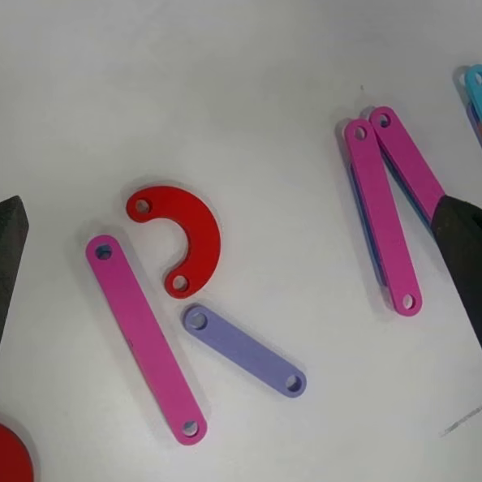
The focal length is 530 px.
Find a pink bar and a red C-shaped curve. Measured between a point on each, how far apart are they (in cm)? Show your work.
Pink bar: at (131, 309), depth ≈ 29.6 cm
Red C-shaped curve: at (170, 204), depth ≈ 31.1 cm
Gap across the image ≈ 6.4 cm
Depth gap = 31.1 - 29.6 = 1.5 cm
Distance = √(gap across the image² + depth gap²) = √(6.4² + 1.5²) = 6.6 cm
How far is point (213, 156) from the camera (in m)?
0.324
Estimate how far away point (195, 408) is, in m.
0.300
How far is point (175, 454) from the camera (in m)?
0.306
